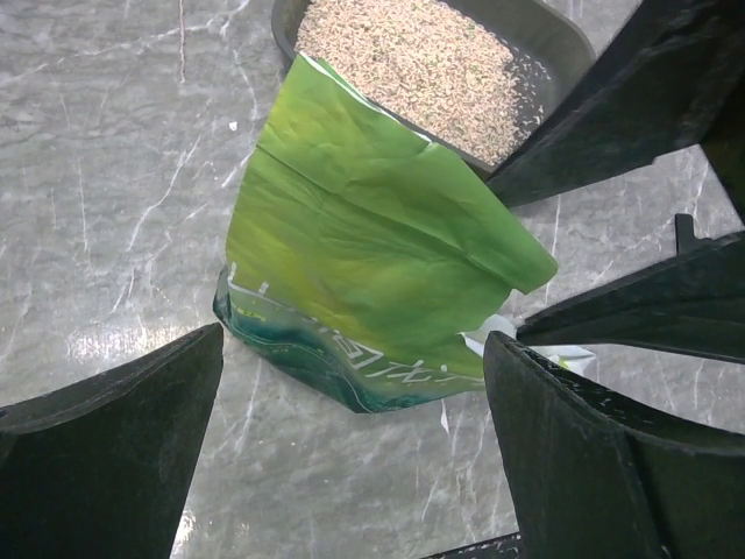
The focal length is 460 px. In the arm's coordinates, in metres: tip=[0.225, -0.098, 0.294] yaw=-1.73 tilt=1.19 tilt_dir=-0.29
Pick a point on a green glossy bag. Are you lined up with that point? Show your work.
Green glossy bag: at (374, 250)
Where the gripper would land if it went straight down: (271, 386)
Error right in the image ~ 0.014 m
Error up in the image ~ 0.040 m
Image right, in the arm's axes = (cos(yaw), sin(yaw)) = (cos(-1.73), sin(-1.73)) = (-0.159, -0.987)
Image up, in the arm's axes = (-sin(yaw), cos(yaw)) = (0.987, -0.159)
Move = error right * image right + error up * image up = 0.014 * (-0.159, -0.987) + 0.040 * (0.987, -0.159) = (0.037, -0.020) m
New position = tip + move = (0.225, -0.098) + (0.037, -0.020) = (0.262, -0.118) m
Length of the move = sqrt(0.037**2 + (-0.020)**2) = 0.042 m
Lined up (within 0.02 m)? 0.042 >= 0.02, so no
